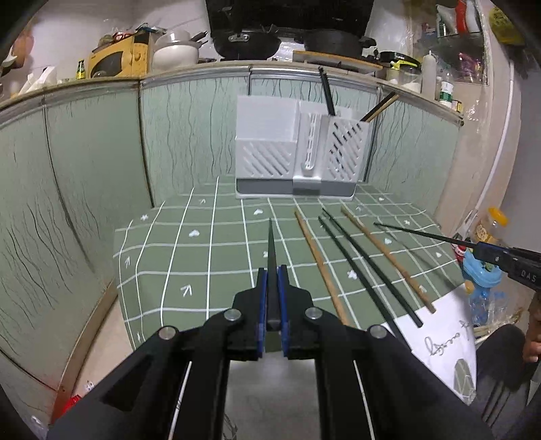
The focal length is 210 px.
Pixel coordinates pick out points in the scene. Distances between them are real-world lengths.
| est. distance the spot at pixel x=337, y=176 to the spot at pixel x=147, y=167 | 30.7 in |
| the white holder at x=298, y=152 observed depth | 13.6 in |
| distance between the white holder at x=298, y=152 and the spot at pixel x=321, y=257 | 7.5 in |
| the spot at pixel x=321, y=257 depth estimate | 10.2 in |
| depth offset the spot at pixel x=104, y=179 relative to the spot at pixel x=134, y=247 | 11.0 in |
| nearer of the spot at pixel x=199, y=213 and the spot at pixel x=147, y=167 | the spot at pixel x=199, y=213 |
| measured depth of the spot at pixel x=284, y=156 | 13.5 in |
